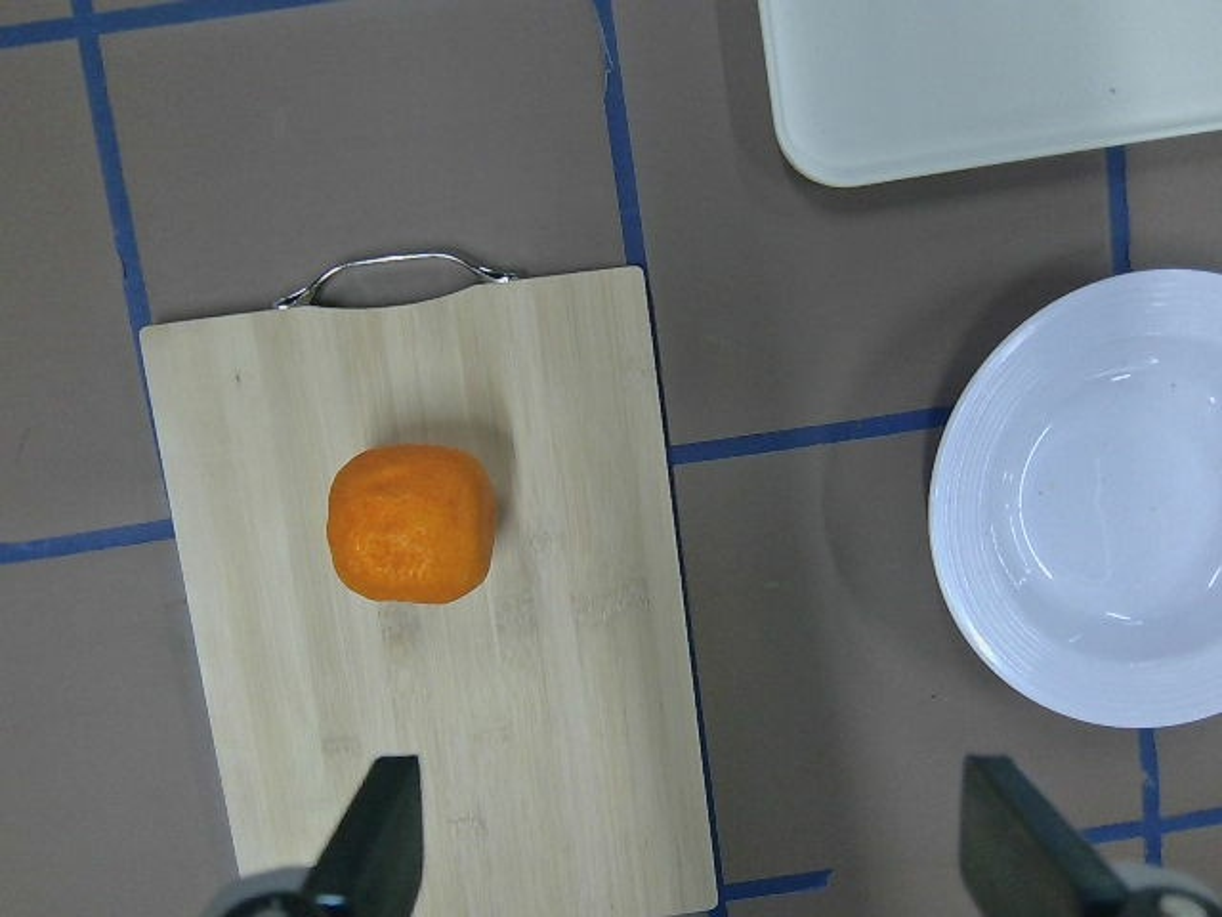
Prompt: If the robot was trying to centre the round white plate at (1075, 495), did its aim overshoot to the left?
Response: yes

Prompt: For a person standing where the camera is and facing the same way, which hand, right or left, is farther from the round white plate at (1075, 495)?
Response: left

